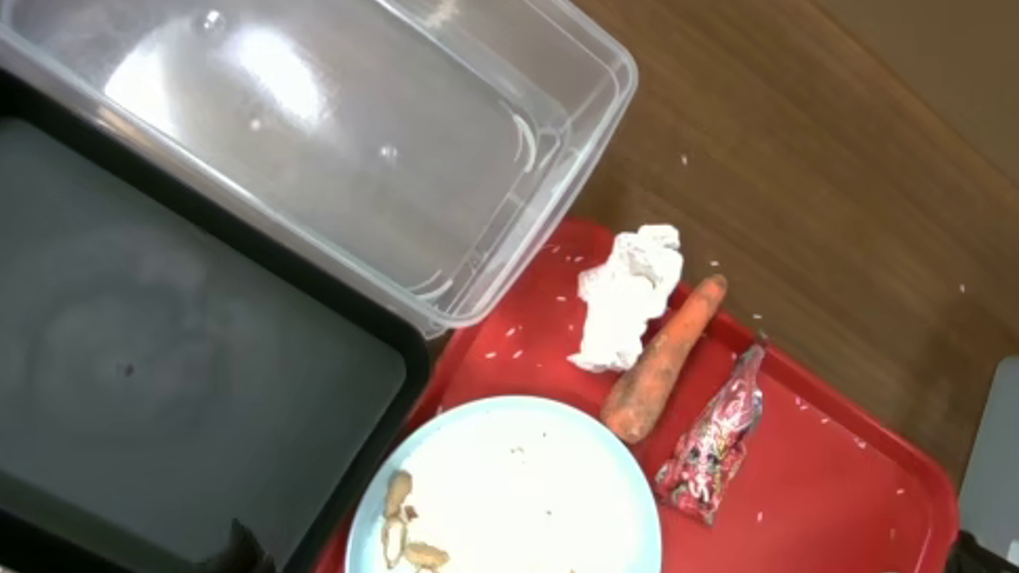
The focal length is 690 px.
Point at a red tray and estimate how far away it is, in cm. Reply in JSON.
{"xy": [836, 515], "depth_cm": 50.4}
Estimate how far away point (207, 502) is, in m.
0.356
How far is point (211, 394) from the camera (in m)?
0.365
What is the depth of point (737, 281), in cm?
50.6
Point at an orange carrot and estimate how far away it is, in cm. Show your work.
Pixel: (636, 401)
Edge pixels: (618, 435), (701, 283)
Size in pixels = sqrt((701 - 618)^2 + (435 - 283)^2) = 173 px
Actual size: about 11.6 cm
Depth = focal length * actual size / size in pixels = 690 * 11.6 / 173 = 46.3 cm
